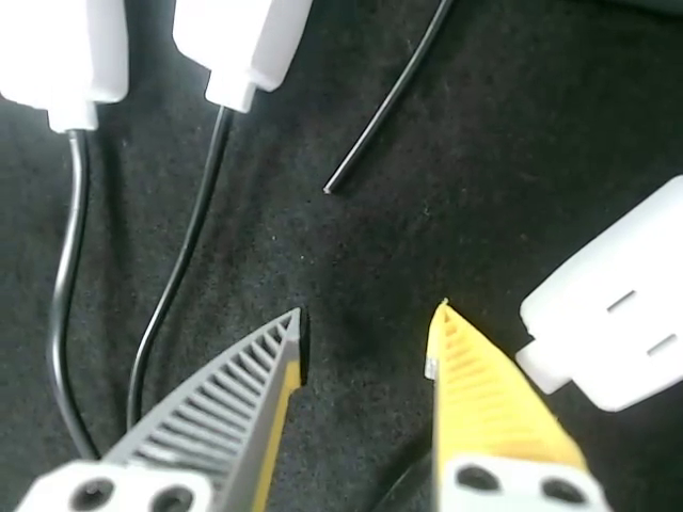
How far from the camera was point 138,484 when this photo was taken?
0.069m

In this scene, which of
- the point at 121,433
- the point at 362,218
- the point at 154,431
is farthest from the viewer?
the point at 121,433

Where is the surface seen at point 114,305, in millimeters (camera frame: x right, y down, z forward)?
(-65, 17, 147)

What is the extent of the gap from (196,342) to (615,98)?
12.7 cm

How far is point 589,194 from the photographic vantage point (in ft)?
0.386

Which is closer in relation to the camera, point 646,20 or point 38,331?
point 646,20

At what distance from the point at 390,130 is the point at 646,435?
0.100 m

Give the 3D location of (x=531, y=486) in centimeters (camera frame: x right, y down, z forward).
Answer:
(3.0, 3.6, 7.3)

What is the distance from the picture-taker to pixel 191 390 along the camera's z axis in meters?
0.092

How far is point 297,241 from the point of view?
0.134 m

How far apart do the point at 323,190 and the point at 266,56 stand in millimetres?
36

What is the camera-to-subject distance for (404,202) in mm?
127

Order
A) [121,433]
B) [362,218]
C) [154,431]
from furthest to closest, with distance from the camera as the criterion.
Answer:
[121,433]
[362,218]
[154,431]

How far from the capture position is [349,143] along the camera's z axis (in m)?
0.128

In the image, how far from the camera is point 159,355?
0.479 feet

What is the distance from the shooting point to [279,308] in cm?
13.7

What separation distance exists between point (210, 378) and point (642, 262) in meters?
0.093

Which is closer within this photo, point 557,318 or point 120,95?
point 557,318

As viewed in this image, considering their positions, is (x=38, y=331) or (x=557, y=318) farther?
(x=38, y=331)

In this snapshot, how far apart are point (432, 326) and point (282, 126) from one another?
2.59 inches

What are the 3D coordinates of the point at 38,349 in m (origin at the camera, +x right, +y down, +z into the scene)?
(-0.093, 0.032, 0.155)

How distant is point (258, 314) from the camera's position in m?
0.138

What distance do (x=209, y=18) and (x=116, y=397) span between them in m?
0.113
